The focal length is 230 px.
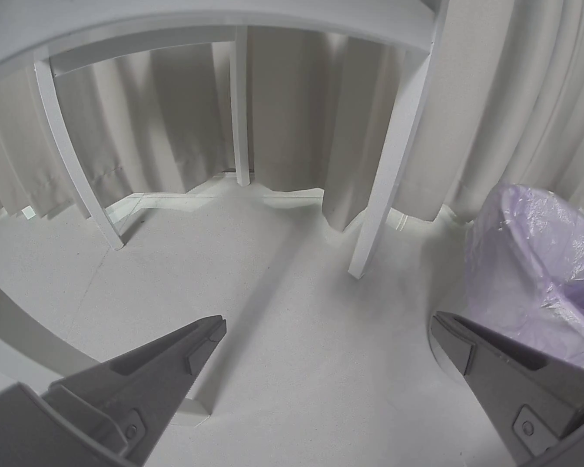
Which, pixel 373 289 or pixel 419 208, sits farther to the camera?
pixel 419 208

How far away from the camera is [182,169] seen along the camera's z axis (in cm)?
47.6

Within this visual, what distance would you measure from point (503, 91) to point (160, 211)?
804 mm

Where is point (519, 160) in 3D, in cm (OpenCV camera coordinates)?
(48.3, -14.4, 31.5)

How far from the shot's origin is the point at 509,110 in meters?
0.269

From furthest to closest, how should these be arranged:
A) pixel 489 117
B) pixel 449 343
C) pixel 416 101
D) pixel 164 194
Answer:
pixel 164 194 > pixel 489 117 > pixel 416 101 > pixel 449 343

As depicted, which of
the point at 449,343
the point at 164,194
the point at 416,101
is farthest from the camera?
the point at 164,194

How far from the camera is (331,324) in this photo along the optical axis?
0.338 meters

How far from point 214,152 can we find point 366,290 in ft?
1.518

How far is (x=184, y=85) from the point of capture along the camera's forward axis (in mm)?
378

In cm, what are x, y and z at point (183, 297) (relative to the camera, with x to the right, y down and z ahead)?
(-18.5, 11.0, 36.4)

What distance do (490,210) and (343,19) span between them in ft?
0.779

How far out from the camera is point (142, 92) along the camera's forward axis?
345mm

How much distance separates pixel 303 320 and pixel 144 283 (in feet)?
0.951

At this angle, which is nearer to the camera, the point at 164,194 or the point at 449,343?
the point at 449,343

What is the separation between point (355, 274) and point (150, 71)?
0.532 meters

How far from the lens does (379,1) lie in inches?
2.91

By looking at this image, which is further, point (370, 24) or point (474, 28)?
point (474, 28)

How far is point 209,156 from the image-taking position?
518mm

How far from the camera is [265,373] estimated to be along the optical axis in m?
0.288

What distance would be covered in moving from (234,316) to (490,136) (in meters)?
0.601

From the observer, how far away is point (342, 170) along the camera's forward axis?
37.0 centimetres

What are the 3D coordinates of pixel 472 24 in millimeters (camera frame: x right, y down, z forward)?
(279, -330, 190)
